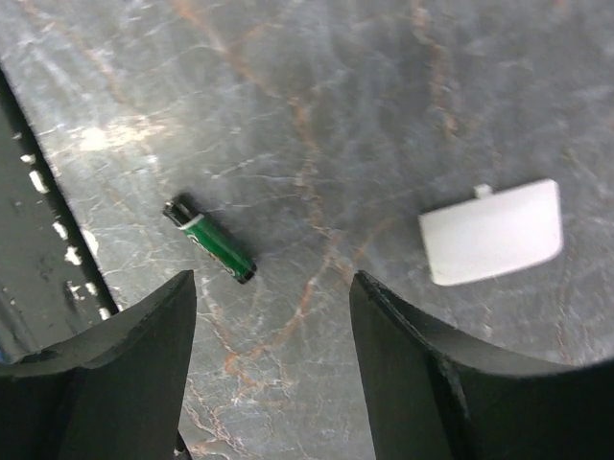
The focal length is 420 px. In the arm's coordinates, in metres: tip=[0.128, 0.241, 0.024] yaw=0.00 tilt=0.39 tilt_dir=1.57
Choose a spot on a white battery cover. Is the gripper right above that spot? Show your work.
White battery cover: pixel (492, 233)
Where the gripper would land: (273, 249)
Offset right in the picture ≈ 0.083 m
Offset up in the picture ≈ 0.011 m
Picture right, in the arm's axes = (cos(yaw), sin(yaw)) = (cos(0.00), sin(0.00)) = (1.000, 0.000)
Picture up, in the arm's axes = (-sin(yaw), cos(yaw)) = (0.000, 1.000)
Move = offset right · picture right + offset up · picture up = 0.083 · (1.000, 0.000) + 0.011 · (0.000, 1.000) = (0.083, 0.011) m
Goal = tip + move = (0.128, 0.241) + (0.083, 0.011) = (0.211, 0.252) m
Length of the move = √(0.083² + 0.011²) = 0.084 m
Lined up (within 0.02 m)? 0.084 ≥ 0.02, so no
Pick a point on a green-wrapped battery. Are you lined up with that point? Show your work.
Green-wrapped battery: pixel (210, 241)
Where the gripper would land: (273, 249)
Offset right in the picture ≈ -0.025 m
Offset up in the picture ≈ 0.006 m
Picture right, in the arm's axes = (cos(yaw), sin(yaw)) = (cos(0.00), sin(0.00)) = (1.000, 0.000)
Picture up, in the arm's axes = (-sin(yaw), cos(yaw)) = (0.000, 1.000)
Move = offset right · picture right + offset up · picture up = -0.025 · (1.000, 0.000) + 0.006 · (0.000, 1.000) = (-0.025, 0.006) m
Goal = tip + move = (0.128, 0.241) + (-0.025, 0.006) = (0.103, 0.247) m
Length of the move = √((-0.025)² + 0.006²) = 0.026 m
Lined up (within 0.02 m)? 0.026 ≥ 0.02, so no
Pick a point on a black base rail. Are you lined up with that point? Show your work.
Black base rail: pixel (31, 142)
Where the gripper would land: (273, 249)
Offset right in the picture ≈ -0.086 m
Offset up in the picture ≈ 0.044 m
Picture right, in the arm's axes = (cos(yaw), sin(yaw)) = (cos(0.00), sin(0.00)) = (1.000, 0.000)
Picture up, in the arm's axes = (-sin(yaw), cos(yaw)) = (0.000, 1.000)
Move = offset right · picture right + offset up · picture up = -0.086 · (1.000, 0.000) + 0.044 · (0.000, 1.000) = (-0.086, 0.044) m
Goal = tip + move = (0.128, 0.241) + (-0.086, 0.044) = (0.042, 0.285) m
Length of the move = √((-0.086)² + 0.044²) = 0.097 m
Lined up (within 0.02 m)? 0.097 ≥ 0.02, so no
